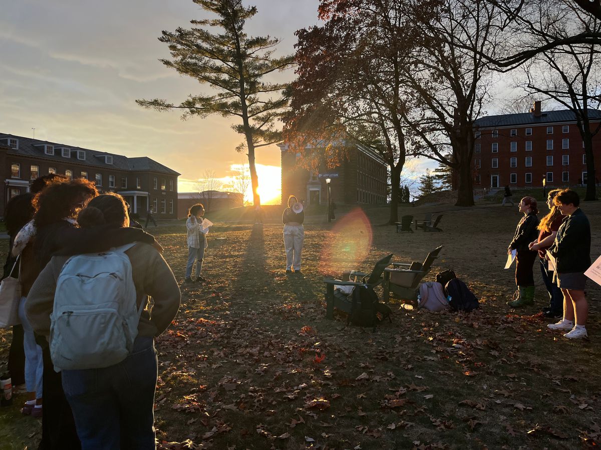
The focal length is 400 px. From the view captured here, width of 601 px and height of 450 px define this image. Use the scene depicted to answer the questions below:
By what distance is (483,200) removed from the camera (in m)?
43.4

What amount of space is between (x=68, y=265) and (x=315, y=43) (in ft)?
78.7

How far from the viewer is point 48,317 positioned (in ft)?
8.09

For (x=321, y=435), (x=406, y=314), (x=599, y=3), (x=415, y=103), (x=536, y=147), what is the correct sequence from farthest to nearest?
(x=536, y=147)
(x=415, y=103)
(x=599, y=3)
(x=406, y=314)
(x=321, y=435)

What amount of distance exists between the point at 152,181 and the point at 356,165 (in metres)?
31.1

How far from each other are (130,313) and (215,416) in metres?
2.36

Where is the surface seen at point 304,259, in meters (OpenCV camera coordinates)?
(0.14, 1.26, 14.42)

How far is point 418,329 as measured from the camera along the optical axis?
6457 mm

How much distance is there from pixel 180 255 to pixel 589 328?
1354cm

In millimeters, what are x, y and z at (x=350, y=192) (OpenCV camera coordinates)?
(6692, -4361, 52938)

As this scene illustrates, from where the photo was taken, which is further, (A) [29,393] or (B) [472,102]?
(B) [472,102]

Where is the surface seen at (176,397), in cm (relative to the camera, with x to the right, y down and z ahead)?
(-138, 192, 443)

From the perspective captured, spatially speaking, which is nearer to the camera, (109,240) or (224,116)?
(109,240)

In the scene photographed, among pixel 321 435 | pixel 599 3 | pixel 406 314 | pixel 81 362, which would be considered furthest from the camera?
pixel 599 3

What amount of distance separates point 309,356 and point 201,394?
5.28 feet

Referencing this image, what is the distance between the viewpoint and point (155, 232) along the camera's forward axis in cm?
2606

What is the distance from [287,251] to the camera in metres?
11.5

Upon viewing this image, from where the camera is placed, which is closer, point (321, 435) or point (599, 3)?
point (321, 435)

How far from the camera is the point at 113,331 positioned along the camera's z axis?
2.03 metres

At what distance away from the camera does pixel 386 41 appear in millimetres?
20938

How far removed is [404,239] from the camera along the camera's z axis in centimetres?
2003

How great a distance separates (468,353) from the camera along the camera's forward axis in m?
5.40

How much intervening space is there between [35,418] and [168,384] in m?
1.31
